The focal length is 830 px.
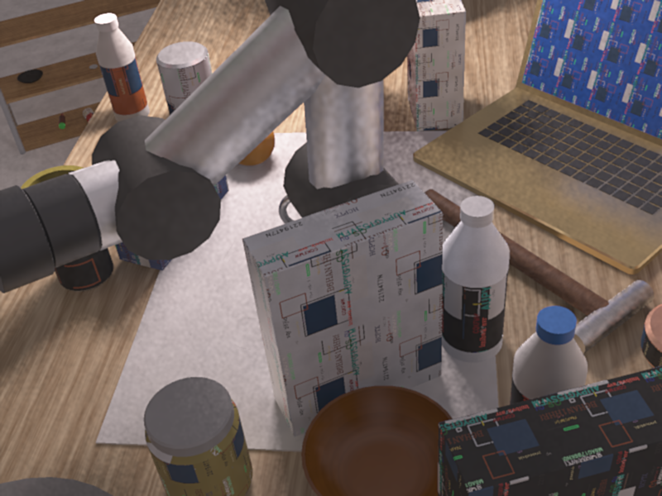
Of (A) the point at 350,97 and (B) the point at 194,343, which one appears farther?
(B) the point at 194,343

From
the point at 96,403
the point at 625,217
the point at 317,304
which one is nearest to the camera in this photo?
the point at 317,304

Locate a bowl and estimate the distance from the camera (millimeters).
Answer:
(375, 444), 770 millimeters

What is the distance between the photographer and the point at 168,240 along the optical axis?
758mm

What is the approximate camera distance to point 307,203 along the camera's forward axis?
2.650 ft

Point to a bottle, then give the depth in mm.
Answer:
(474, 284), 766 mm

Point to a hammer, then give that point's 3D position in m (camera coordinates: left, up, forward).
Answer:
[567, 287], at (-0.251, -0.042, 0.875)

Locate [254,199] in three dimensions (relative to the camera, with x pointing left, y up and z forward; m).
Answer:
(0.100, 0.063, 1.074)

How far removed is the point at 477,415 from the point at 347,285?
187 millimetres

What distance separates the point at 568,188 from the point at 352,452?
457 mm

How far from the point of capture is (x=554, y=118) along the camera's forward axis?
1.135 m

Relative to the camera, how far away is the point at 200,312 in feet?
3.035

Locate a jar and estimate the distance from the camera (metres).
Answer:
[198,440], 0.666 metres

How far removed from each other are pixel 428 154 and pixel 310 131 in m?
0.368

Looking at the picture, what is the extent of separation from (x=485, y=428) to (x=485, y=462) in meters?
0.026

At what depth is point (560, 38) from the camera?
44.55 inches

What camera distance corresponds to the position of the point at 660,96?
3.444ft

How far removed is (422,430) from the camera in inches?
30.09

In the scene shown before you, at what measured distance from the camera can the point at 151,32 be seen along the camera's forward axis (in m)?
1.469

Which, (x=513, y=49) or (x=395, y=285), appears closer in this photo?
(x=395, y=285)

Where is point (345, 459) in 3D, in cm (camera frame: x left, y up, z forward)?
(-1.3, -19.5, 76.0)
